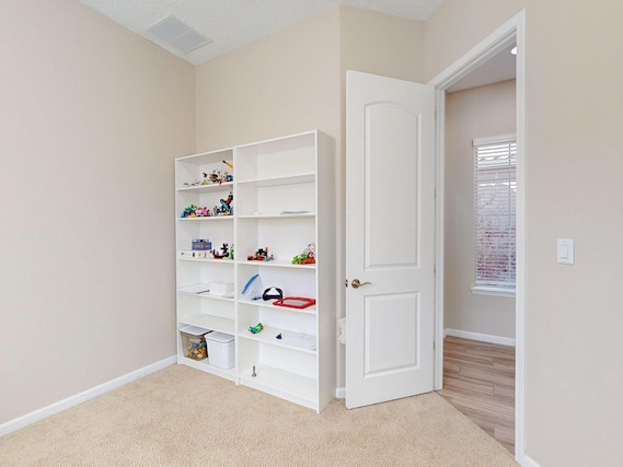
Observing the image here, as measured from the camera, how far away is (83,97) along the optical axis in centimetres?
223

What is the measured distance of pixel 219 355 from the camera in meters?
2.58

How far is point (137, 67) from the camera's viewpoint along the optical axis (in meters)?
2.57

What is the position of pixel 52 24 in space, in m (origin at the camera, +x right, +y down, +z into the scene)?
(-1.77, -1.43, 2.06)

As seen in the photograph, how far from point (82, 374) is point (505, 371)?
3.42 meters

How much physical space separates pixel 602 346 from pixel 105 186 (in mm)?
3130

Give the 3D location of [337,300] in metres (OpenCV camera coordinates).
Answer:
(0.20, 0.50, 2.24)

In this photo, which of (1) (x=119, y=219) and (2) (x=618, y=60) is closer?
(2) (x=618, y=60)

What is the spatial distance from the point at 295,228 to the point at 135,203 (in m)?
1.38

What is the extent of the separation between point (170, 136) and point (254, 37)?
1.17m

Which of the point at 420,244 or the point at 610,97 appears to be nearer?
the point at 610,97

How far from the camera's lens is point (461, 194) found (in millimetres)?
3399

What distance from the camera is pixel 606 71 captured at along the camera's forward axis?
3.83 feet

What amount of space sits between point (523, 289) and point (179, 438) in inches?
83.5

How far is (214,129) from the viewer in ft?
9.67

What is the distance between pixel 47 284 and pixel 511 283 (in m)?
4.10

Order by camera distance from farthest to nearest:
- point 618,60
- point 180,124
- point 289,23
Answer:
point 180,124
point 289,23
point 618,60

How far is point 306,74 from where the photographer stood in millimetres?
2368

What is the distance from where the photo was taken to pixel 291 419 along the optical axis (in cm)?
196

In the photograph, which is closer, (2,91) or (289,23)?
(2,91)

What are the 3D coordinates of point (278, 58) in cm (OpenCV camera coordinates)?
(-28, -148, 252)

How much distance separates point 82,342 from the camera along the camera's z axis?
223 centimetres

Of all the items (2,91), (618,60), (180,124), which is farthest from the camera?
(180,124)
